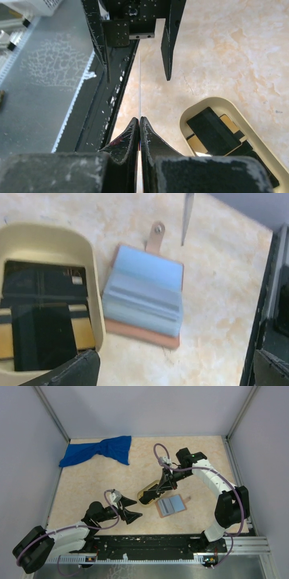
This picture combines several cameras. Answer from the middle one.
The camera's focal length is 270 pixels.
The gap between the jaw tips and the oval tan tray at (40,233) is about 0.254 m.
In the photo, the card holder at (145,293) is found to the left of the gripper.
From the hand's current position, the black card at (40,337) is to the left.
